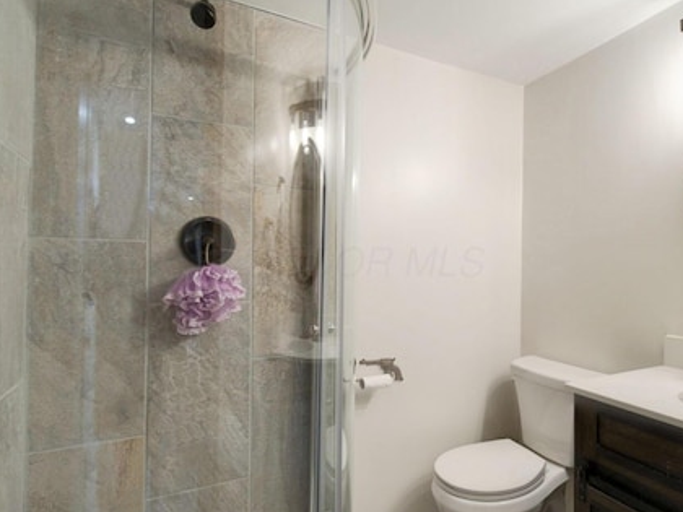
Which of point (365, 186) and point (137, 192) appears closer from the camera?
point (137, 192)

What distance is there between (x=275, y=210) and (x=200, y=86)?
423 millimetres

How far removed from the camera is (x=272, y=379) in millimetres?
1269

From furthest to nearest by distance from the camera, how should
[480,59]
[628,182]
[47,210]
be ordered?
1. [480,59]
2. [628,182]
3. [47,210]

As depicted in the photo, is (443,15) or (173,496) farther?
(443,15)

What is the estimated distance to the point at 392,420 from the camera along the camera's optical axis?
157 centimetres

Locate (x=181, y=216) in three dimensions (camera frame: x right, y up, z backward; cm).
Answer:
(-46, 11, -117)

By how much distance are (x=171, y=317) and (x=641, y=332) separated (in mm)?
1611

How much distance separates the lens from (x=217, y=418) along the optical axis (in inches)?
47.9

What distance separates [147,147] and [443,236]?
117cm

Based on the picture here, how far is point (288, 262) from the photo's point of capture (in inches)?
49.1

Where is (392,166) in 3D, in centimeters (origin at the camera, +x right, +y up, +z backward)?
(23, 38, -159)

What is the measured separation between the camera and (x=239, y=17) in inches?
49.3

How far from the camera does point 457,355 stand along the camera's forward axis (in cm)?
168

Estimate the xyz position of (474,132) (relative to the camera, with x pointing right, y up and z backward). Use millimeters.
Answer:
(647, 587, -1745)

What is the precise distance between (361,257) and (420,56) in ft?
3.07

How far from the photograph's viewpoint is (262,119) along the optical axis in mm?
1239

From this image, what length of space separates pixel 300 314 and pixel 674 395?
109 cm

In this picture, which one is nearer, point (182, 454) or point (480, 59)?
point (182, 454)

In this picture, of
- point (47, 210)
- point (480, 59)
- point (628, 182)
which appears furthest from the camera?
point (480, 59)

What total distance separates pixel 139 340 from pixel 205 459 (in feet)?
1.38

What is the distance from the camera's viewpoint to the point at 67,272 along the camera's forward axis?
3.51 ft

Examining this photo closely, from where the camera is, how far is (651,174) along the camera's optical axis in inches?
50.4
